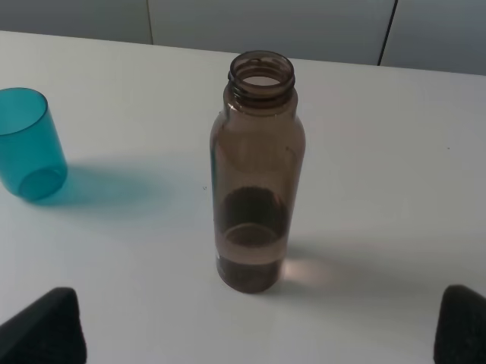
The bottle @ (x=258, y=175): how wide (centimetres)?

6.1 cm

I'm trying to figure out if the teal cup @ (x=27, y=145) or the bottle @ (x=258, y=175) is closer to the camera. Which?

The bottle

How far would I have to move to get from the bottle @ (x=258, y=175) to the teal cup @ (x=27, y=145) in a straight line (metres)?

0.240 m

